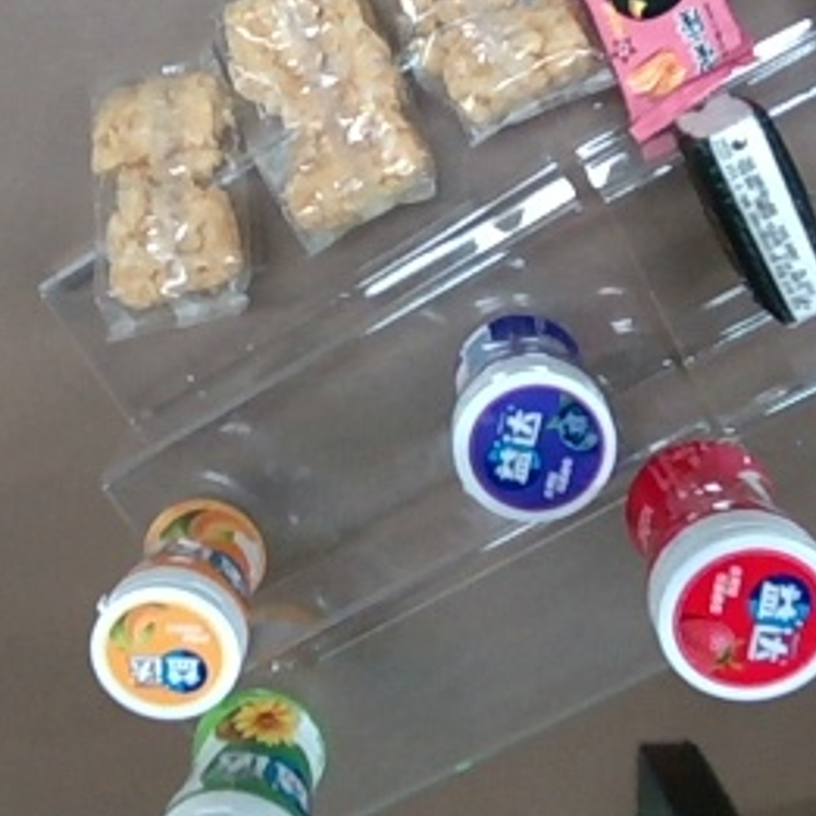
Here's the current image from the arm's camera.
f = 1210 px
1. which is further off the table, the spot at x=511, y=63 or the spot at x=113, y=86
spot at x=511, y=63
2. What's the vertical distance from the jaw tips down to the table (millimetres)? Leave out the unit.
420
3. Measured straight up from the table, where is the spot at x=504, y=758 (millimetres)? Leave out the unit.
0
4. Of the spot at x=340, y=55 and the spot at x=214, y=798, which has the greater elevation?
spot at x=214, y=798
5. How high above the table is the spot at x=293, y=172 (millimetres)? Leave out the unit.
42
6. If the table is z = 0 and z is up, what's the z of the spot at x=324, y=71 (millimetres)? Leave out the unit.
42
